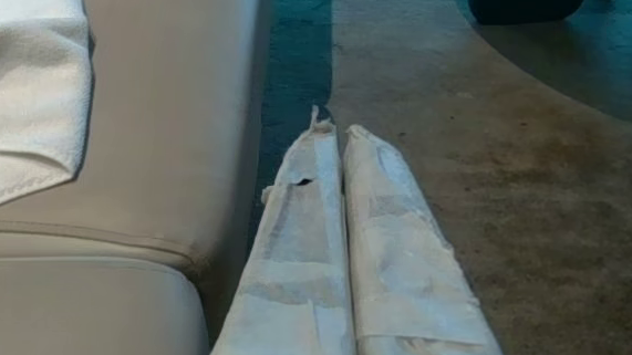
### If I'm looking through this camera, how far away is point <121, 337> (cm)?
About 36.6 cm.

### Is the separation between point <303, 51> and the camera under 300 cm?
Yes.

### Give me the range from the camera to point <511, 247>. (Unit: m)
About 1.025 m.

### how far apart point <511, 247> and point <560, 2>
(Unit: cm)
About 67.2 cm.

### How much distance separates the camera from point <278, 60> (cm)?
About 135.2 cm.

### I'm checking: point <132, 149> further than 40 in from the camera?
No.

